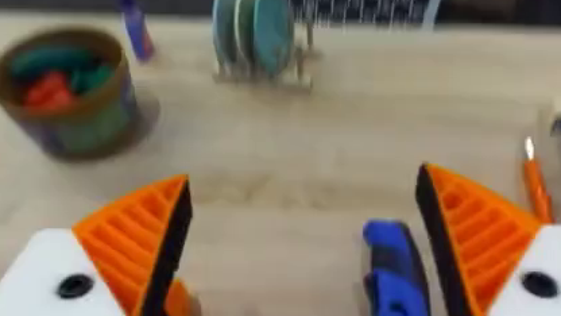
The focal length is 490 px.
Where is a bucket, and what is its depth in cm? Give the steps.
Location: (85, 130)
Endpoints: (48, 32), (78, 157)
Size in the image = sqrt((78 - 48)^2 + (157 - 32)^2) = 129 px
True size ≈ 14.7 cm
Depth = focal length * true size / size in the image = 490 * 14.7 / 129 = 55.8 cm
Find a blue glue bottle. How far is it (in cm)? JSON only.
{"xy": [132, 15], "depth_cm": 62.0}
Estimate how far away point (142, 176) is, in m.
0.54
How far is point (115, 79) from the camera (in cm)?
50.9
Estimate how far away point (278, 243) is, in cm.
48.8
